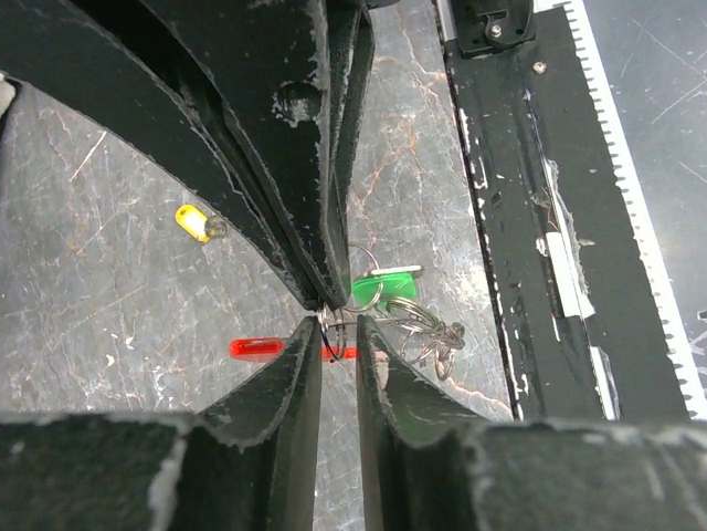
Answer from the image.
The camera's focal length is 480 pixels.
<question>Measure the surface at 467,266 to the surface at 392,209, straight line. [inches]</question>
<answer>About 3.3 in.</answer>
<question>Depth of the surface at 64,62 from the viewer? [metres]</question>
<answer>The camera is 0.065 m from the surface at 64,62.</answer>
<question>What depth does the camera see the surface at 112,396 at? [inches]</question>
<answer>Maybe 17.0 in.</answer>
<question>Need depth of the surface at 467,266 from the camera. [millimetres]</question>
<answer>That's 400 mm.</answer>
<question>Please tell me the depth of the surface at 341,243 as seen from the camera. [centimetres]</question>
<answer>I'd estimate 13.8 cm.</answer>
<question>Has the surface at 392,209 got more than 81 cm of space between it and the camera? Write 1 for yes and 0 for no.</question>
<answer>0</answer>
